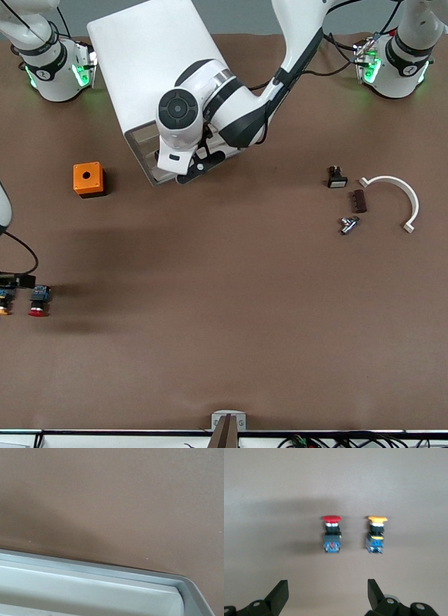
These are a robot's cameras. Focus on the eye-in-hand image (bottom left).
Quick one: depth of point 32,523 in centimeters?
25 cm.

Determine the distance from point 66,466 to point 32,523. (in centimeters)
7 cm.

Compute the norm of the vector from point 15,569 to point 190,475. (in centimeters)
19 cm.

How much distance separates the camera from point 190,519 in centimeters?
25 cm.

